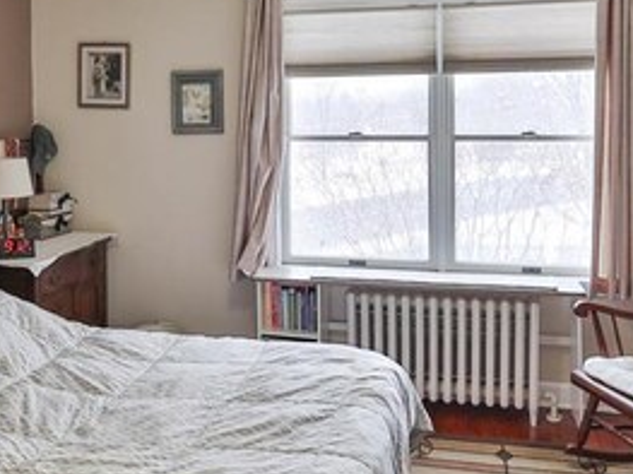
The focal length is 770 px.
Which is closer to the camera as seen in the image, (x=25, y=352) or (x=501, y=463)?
(x=25, y=352)

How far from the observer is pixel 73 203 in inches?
174

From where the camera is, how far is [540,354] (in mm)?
4160

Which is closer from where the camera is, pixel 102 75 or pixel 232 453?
pixel 232 453

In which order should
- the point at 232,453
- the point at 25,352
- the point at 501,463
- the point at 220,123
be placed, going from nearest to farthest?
the point at 232,453 → the point at 25,352 → the point at 501,463 → the point at 220,123

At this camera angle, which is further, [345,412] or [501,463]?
[501,463]

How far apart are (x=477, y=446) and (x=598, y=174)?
1.41 m

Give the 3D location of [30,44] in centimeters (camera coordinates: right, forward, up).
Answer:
(-170, 434, 113)

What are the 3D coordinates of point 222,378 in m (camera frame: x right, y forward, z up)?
(-0.33, 2.72, -0.47)

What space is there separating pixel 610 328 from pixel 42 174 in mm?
3182

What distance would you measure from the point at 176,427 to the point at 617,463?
2.12m

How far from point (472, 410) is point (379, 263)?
866 millimetres

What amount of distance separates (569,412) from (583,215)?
98cm

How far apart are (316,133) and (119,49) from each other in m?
1.24

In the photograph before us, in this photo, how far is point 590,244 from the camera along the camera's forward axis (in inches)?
159

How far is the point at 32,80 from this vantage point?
14.4ft

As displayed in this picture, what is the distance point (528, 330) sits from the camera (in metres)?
4.00

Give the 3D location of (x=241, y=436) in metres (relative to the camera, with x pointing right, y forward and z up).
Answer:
(-0.22, 2.28, -0.55)

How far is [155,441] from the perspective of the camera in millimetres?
2249

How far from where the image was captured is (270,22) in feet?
13.2

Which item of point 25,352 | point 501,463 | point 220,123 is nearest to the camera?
point 25,352

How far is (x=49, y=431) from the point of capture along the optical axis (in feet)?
7.49

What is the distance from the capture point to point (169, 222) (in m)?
4.41
